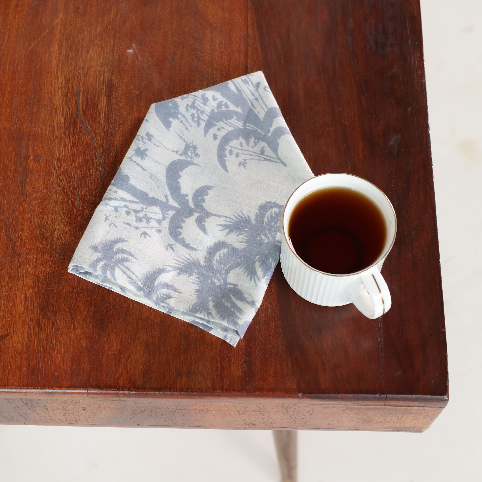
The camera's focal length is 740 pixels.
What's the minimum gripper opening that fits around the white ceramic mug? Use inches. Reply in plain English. About 3.1 inches across.
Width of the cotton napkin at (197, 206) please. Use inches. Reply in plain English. I'd say 5.4 inches.
